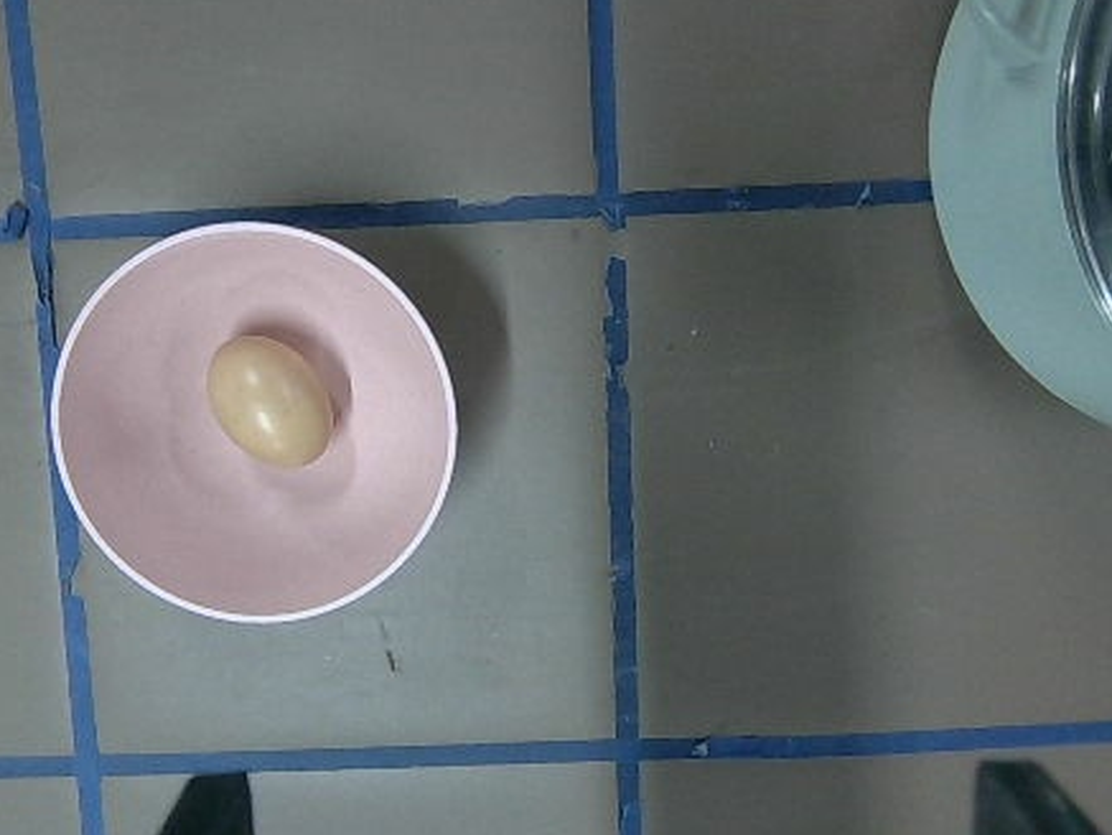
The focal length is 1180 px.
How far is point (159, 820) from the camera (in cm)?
52.8
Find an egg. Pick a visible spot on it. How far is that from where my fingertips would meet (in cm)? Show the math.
Where the fingertips would meet: at (604, 798), depth ≈ 16.0 cm
Egg: at (265, 395), depth ≈ 46.9 cm
Forward = object depth − fingertip depth = 46.9 − 16.0 = 30.9 cm
Right of the fingertips ≈ -11.2 cm
Down from the fingertips ≈ -4.8 cm
Distance = √(forward² + right² + down²) = √(30.9² + (-11.2)² + (-4.8)²) = 33.2 cm
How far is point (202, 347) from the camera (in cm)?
48.8
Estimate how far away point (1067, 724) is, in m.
0.513
